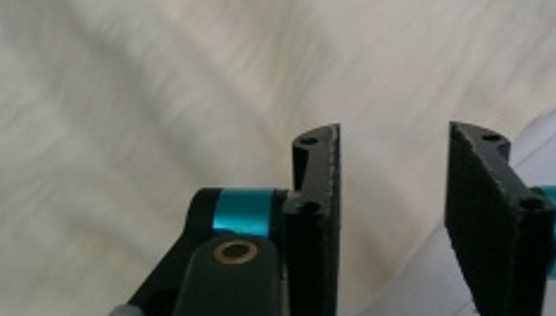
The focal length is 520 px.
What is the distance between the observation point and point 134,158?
0.551 ft

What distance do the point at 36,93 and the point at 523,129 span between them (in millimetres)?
162

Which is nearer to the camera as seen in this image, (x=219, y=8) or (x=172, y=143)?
(x=172, y=143)

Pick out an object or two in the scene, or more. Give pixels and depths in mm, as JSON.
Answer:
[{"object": "cloth", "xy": [134, 43], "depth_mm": 192}]

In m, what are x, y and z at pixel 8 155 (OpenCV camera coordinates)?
(-0.086, -0.001, 0.178)

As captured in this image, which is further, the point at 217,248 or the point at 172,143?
the point at 172,143

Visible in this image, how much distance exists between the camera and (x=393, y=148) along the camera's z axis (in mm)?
152

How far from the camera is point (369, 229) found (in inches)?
5.57

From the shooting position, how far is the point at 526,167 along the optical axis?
140 mm

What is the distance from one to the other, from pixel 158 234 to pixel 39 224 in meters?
0.04

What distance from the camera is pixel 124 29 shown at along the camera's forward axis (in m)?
0.20

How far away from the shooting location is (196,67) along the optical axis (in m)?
0.18

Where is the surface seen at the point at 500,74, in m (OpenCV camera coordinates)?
(0.071, -0.027, 0.157)

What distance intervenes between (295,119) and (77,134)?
0.07 m

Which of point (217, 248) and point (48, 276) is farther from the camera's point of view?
point (48, 276)

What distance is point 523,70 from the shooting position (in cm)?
15.5

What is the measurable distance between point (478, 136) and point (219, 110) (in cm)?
9.6

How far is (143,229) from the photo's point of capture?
156mm
